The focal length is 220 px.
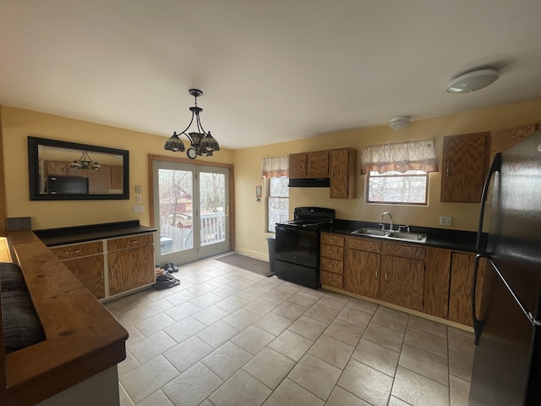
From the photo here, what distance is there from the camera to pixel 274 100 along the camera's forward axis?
2.35 meters

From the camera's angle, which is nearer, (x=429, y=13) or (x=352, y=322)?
(x=429, y=13)

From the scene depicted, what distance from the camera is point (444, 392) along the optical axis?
1.63 metres

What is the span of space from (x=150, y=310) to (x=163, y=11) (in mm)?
2871

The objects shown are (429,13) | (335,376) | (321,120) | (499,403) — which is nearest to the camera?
(499,403)

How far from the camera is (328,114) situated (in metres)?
2.77

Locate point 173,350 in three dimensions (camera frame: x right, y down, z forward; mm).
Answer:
(-877, 1337, 2008)

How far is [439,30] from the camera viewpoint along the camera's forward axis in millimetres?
1313

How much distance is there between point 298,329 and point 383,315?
3.49ft

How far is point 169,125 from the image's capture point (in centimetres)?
324

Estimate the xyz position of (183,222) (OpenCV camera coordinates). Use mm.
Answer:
(-1667, 366, 4262)

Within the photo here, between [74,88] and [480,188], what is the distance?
4273 mm

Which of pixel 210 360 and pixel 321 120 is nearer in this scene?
pixel 210 360

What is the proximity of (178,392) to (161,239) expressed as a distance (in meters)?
2.77

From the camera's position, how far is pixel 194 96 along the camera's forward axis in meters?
2.16

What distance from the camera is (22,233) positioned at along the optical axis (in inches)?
98.0

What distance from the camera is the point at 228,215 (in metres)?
5.11

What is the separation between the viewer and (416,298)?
257 centimetres

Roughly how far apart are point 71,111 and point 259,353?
3.42 metres

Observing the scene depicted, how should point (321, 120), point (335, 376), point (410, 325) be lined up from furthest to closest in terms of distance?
point (321, 120)
point (410, 325)
point (335, 376)

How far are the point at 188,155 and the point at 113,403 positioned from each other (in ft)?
7.78

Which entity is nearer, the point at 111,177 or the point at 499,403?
the point at 499,403

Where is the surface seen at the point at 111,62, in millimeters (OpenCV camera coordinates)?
(-1195, -1055, 1661)
